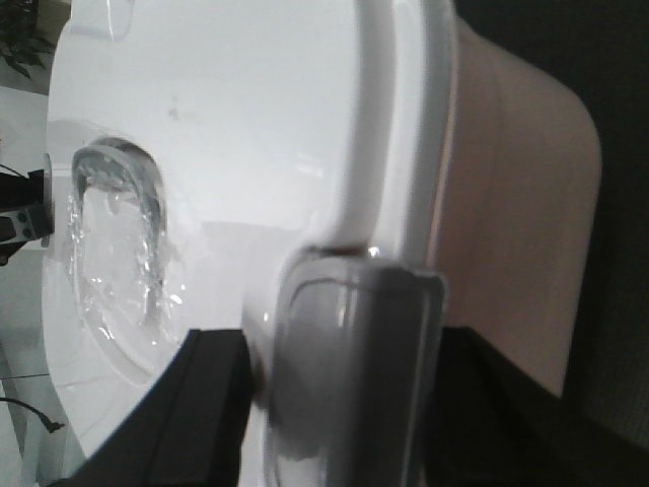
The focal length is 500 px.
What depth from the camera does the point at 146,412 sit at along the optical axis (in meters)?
0.084

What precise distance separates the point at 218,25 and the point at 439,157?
6.8cm

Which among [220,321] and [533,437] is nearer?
[533,437]

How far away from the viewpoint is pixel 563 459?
7.0 cm

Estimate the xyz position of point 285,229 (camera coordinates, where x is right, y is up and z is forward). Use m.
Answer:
(-0.008, -0.001, 0.104)

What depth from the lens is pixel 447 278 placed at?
10.5cm

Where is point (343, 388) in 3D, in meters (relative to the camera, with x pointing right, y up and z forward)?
(0.003, -0.027, 0.084)

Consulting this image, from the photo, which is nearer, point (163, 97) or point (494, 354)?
point (494, 354)

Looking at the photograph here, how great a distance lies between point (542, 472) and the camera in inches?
2.84

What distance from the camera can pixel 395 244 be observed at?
0.089 metres

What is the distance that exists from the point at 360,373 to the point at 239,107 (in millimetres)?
68

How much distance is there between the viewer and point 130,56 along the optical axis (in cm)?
17.2

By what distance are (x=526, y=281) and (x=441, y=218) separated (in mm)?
51

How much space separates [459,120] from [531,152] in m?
0.038

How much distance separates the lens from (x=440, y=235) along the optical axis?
94 millimetres

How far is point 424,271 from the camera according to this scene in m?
0.081

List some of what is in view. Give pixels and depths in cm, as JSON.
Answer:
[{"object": "matching latch", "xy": [355, 407], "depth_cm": 8.4}]

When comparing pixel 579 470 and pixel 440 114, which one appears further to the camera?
pixel 440 114
